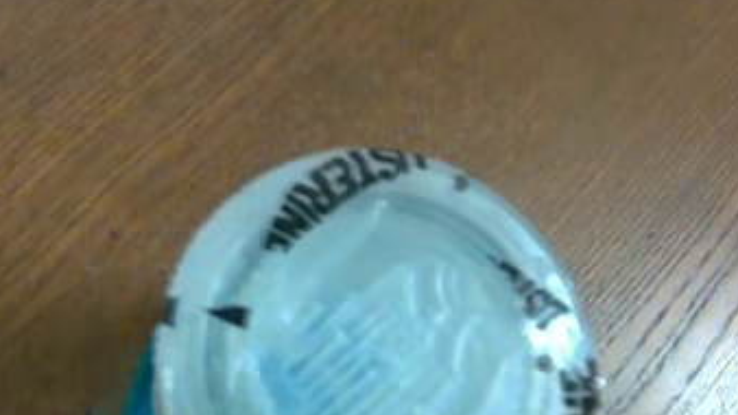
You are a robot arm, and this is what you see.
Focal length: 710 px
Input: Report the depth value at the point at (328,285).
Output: It's about 3.1 in away.
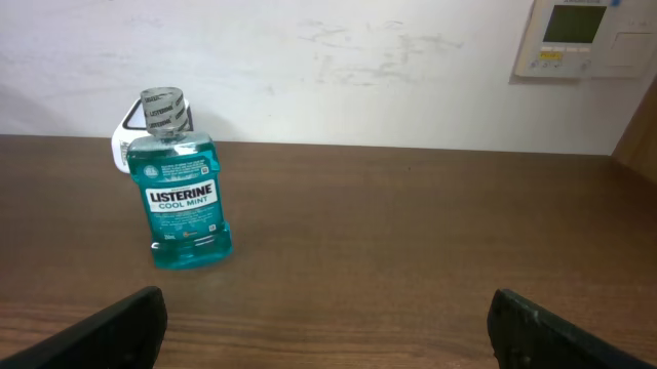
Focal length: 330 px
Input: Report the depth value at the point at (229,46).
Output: It's about 21.6 in away.
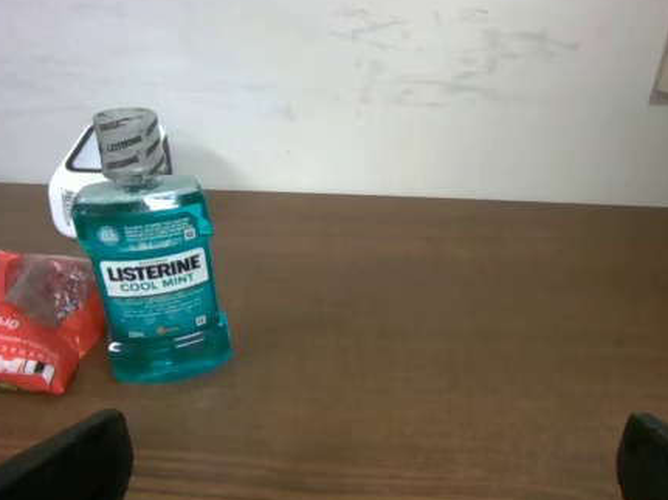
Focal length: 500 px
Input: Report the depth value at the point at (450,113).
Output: It's about 22.7 in away.
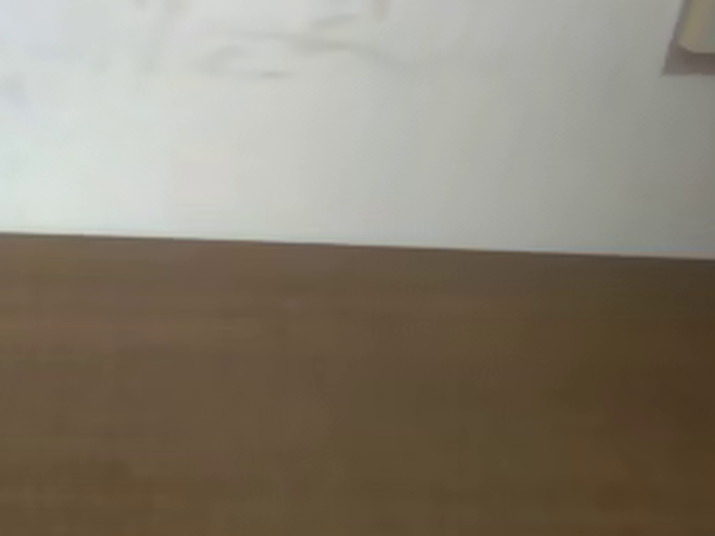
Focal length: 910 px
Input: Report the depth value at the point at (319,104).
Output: It's about 23.9 in away.
